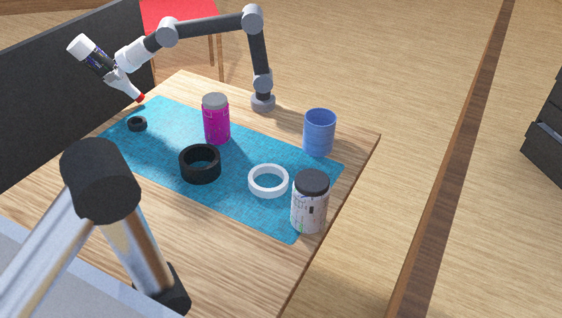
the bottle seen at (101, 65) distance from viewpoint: 1131 millimeters.
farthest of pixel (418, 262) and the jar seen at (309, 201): The jar seen at (309, 201).
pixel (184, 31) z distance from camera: 1071 millimeters.
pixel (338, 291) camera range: 1582 millimeters.
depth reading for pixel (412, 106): 2520 millimeters.
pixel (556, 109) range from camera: 1972 millimeters.
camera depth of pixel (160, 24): 1070 millimeters.
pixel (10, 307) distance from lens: 382 millimeters.
